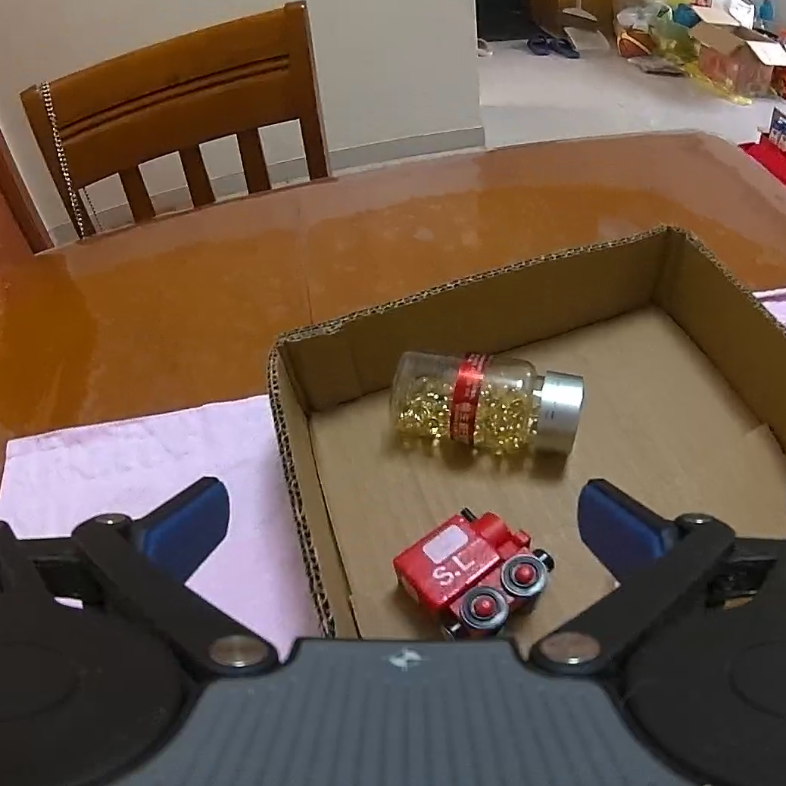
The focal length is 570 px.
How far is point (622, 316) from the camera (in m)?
0.34
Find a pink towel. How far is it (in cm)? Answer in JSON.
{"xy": [138, 471], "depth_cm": 30.8}
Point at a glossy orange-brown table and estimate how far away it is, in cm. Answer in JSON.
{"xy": [260, 250], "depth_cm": 45.1}
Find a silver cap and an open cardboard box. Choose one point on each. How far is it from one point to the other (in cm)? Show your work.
Silver cap: pixel (561, 413), depth ≈ 25.4 cm
Open cardboard box: pixel (744, 325), depth ≈ 27.0 cm
Offset in the image plane ≈ 12.2 cm
Depth offset = 27.0 - 25.4 = 1.6 cm
Distance = sqrt(offset in the image plane^2 + depth offset^2) = sqrt(12.2^2 + 1.6^2) = 12.3 cm
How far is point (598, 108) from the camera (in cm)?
231.5
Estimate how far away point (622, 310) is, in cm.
34.4
